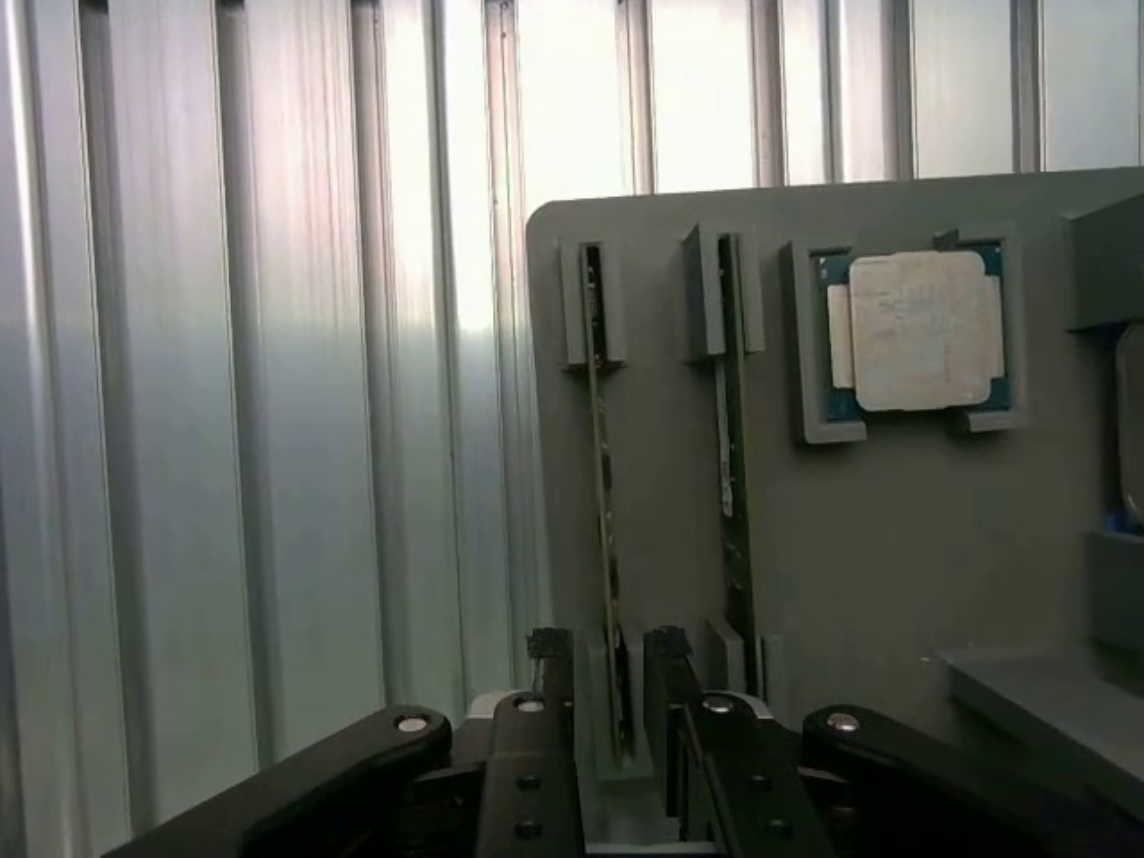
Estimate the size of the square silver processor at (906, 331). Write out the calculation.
Physical size ~ 4.8 cm
Endpoints: (829, 336), (1001, 326)
Size in the image = sqrt((1001 - 829)**2 + (336 - 326)**2) = 172 px
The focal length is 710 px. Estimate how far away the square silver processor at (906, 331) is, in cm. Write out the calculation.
Depth = focal length * physical size / size in the image = 710 * 4.8 / 172 = 19.8 cm
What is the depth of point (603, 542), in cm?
18.7
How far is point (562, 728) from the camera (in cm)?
10.1
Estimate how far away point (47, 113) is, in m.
0.21
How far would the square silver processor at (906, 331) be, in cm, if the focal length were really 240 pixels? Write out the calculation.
Depth = focal length * physical size / size in the image = 240 * 4.8 / 172 = 6.7 cm
